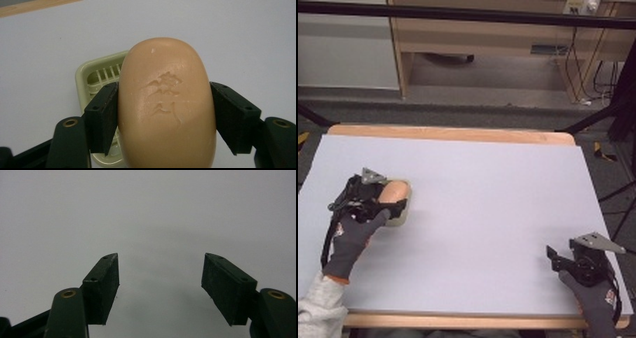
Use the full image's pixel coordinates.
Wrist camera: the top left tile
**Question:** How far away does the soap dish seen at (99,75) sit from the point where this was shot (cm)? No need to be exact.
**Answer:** 19 centimetres

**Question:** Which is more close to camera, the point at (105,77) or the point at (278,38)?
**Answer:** The point at (105,77)

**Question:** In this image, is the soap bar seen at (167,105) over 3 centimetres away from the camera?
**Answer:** Yep

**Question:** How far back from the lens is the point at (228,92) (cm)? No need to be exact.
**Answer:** 8 centimetres

